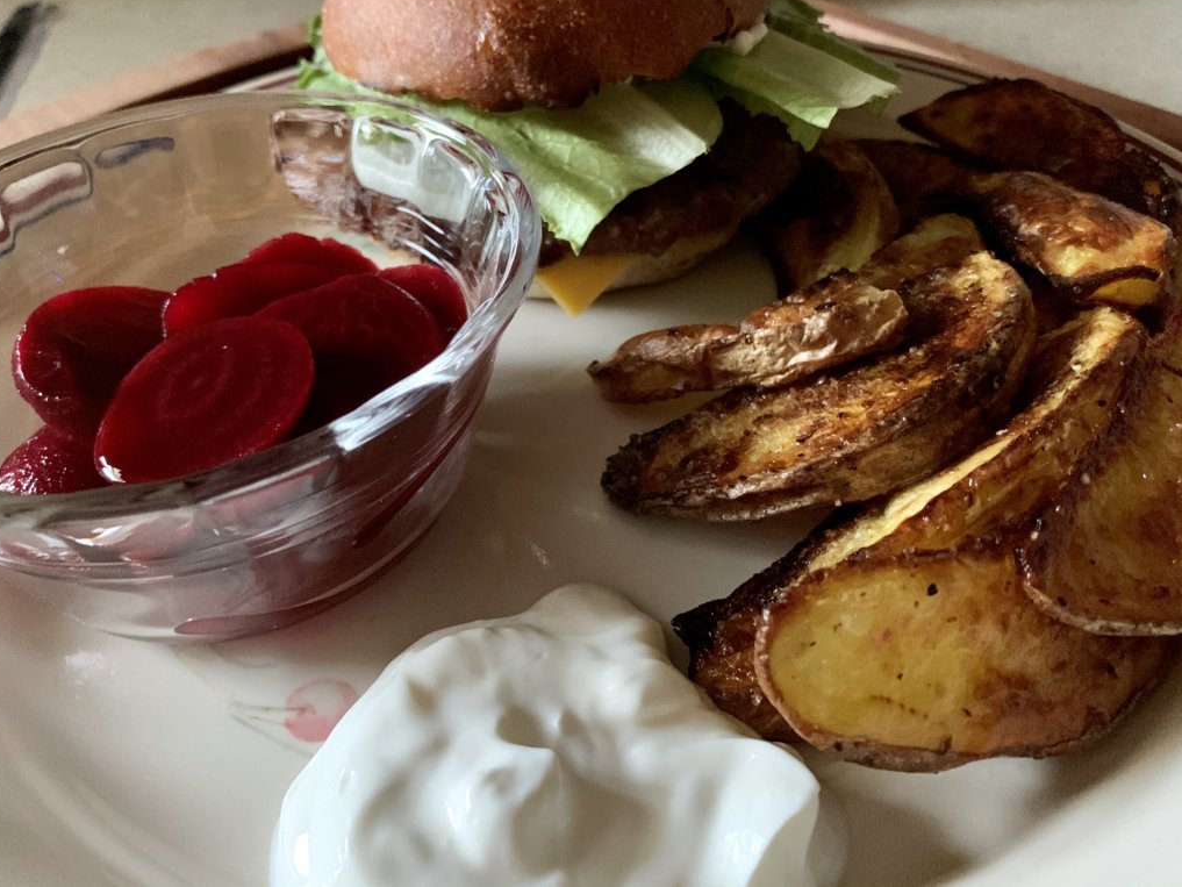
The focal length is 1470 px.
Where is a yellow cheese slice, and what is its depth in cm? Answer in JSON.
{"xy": [581, 279], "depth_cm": 30.9}
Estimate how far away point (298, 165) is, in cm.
31.8
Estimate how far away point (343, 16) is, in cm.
32.3
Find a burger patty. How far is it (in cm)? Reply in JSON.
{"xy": [699, 191], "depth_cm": 31.6}
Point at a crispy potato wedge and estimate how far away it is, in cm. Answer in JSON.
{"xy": [932, 503], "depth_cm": 21.8}
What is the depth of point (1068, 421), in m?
0.223
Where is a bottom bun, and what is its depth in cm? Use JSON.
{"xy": [659, 264], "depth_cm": 31.9}
